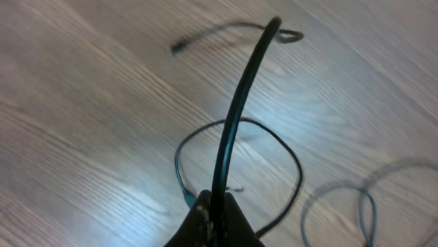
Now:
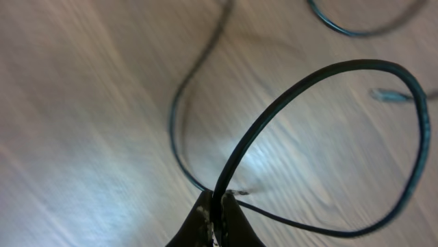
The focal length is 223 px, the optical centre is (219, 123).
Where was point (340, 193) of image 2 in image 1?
[292, 61]
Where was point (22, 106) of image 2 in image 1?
[44, 90]
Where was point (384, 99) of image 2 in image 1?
out of view
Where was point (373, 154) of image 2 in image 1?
[304, 22]
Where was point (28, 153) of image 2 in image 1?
[60, 121]
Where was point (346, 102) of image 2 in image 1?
out of view
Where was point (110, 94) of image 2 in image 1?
[98, 56]
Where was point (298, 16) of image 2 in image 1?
out of view
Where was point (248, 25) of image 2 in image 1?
out of view
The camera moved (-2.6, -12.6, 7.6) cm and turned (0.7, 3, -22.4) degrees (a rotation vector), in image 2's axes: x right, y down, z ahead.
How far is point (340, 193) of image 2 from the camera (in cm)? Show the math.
In image 1: (292, 61)
Lens distortion: small
Corrected for the turn = (292, 61) rotated by (-0.7, -3, 22.4) degrees = (296, 94)
Disparity in y = 94 − 193 = -99 px
Pixels from centre = 94 − 123 = -29 px
Depth = (focal length × move down − pixels from centre × move ahead) ÷ disparity = (223 × (-12.6) − (-29) × 7.6) ÷ (-99) = (-2809.8 − (-220.4)) ÷ (-99) = -2589.4 ÷ (-99) = 26.2 cm
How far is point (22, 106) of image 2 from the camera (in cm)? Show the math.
In image 1: (44, 90)
Lens distortion: small
Corrected for the turn = (44, 90) rotated by (-0.7, -3, 22.4) degrees = (52, 23)
Disparity in y = 23 − 106 = -83 px
Pixels from centre = 23 − 123 = -100 px
Depth = (focal length × move down − pixels from centre × move ahead) ÷ disparity = (223 × (-12.6) − (-100) × 7.6) ÷ (-83) = (-2809.8 − (-760)) ÷ (-83) = -2049.8 ÷ (-83) = 24.7 cm
